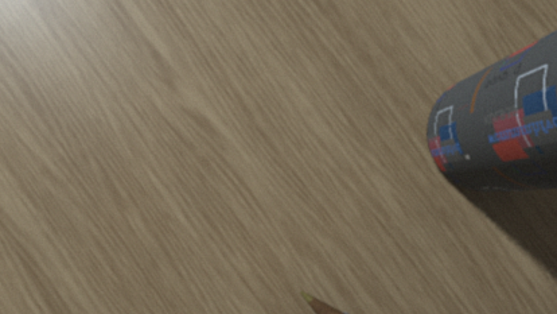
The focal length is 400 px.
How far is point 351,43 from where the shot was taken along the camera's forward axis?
0.25 m

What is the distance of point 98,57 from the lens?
228 mm

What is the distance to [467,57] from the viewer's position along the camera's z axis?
0.26m

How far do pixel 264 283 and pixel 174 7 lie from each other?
0.17m

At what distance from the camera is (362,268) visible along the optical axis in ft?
0.77

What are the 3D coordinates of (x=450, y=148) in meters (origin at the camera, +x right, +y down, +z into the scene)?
(0.087, -0.004, 0.223)

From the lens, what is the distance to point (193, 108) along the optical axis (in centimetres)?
23.2

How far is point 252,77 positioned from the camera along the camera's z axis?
0.24 m

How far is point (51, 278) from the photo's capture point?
8.23 inches

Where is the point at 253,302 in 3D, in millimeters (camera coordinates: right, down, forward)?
(-15, 82, 223)

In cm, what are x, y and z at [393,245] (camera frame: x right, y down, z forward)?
(6.4, 5.1, 23.7)

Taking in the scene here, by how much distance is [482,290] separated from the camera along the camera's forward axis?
241mm

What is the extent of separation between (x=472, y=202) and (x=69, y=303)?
0.780 ft

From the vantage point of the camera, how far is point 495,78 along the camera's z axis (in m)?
0.19
